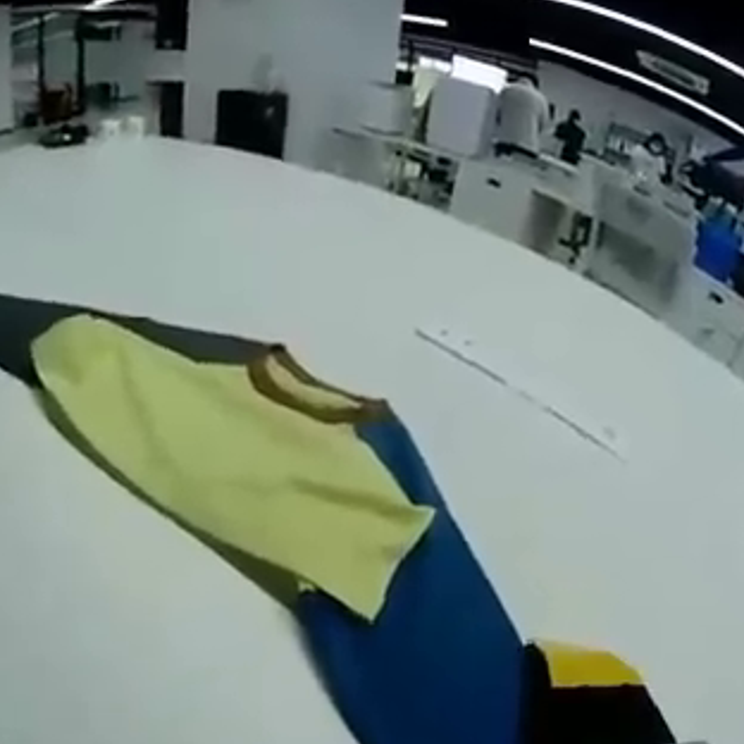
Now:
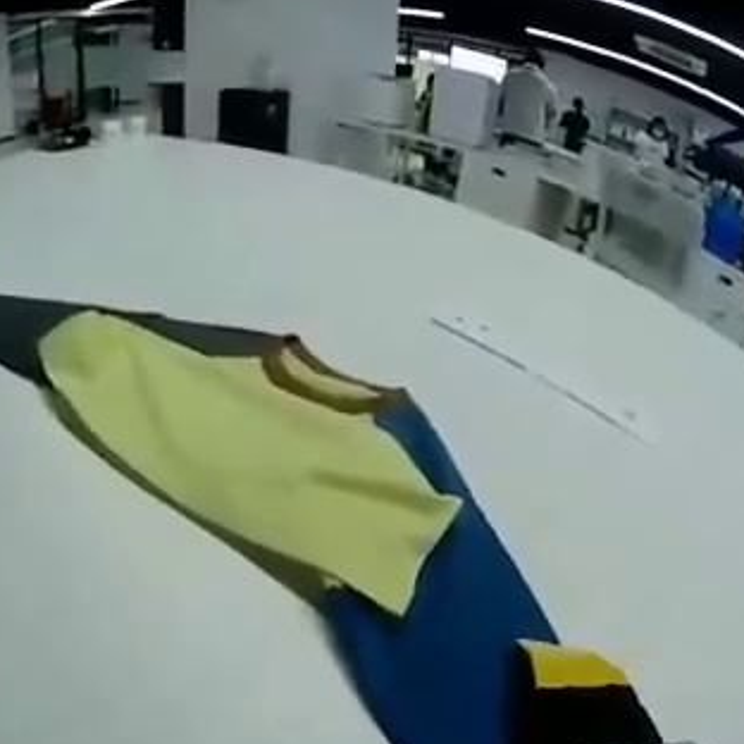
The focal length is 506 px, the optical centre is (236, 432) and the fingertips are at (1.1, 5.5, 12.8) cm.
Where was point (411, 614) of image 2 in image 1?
[381, 620]
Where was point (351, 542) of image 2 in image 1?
[328, 549]
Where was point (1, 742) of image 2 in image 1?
out of view
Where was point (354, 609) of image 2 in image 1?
[327, 613]
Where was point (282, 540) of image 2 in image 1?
[261, 545]
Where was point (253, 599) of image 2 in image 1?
[233, 603]
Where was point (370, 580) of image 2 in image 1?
[344, 586]
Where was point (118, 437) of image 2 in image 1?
[105, 440]
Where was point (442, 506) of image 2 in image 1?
[416, 517]
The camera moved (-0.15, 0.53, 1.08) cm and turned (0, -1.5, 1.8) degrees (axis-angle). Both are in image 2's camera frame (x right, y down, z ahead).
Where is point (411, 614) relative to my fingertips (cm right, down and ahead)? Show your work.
In image 1: (381, 620)
Lens distortion: significant, but it mostly cancels in the depth
Corrected for the turn = (381, 620) rotated by (0, 1.5, -1.8) degrees = (401, 617)
Disparity in x = 401 − 411 = -10 px
Pixels from centre = 401 − 236 = 165 px
Depth = (focal length × move right − pixels from centre × move ahead) / disparity = (506 × (-0.15) − 165 × 1.08) / (-10) = (-75.9 − 178.2) / (-10) = -254.1 / (-10) = 25.4 cm
Right of the camera ≈ 9.7 cm
Down from the camera ≈ 10.0 cm
Offset = (right, down, depth) − fingertips = (9.7, 10.0, 25.4) − (1.1, 5.5, 12.8) = (8.6, 4.5, 12.6) cm
Would the fingertips close on that exact spot? no
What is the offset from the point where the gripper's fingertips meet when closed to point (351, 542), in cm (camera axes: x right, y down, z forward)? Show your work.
In image 1: (328, 549)
Lens distortion: small
Corrected for the turn = (328, 549) rotated by (0, 1.5, -1.8) degrees = (345, 546)
Disparity in x = 345 − 351 = -6 px, too small to triangulate
Depth ≈ 28.6 cm
Right of the camera ≈ 6.8 cm
Down from the camera ≈ 6.4 cm
Offset = (right, down, depth) − fingertips = (6.8, 6.4, 28.6) − (1.1, 5.5, 12.8) = (5.7, 0.9, 15.8) cm
Would the fingertips close on that exact spot? no
